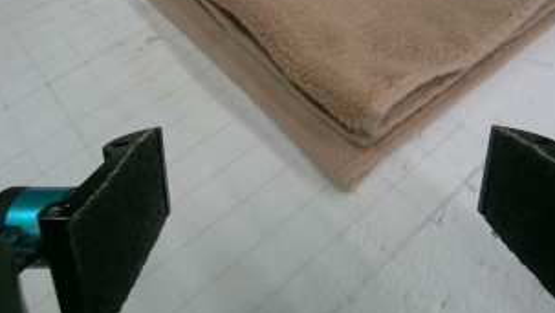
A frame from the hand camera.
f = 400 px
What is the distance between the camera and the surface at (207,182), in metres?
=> 0.181 metres
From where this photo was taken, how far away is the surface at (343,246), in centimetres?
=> 16.0 centimetres
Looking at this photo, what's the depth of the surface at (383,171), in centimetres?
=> 17.6 centimetres
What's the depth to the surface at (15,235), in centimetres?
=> 7.0 centimetres
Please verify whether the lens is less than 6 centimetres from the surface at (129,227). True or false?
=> false
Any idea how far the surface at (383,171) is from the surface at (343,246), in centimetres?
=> 3.9 centimetres
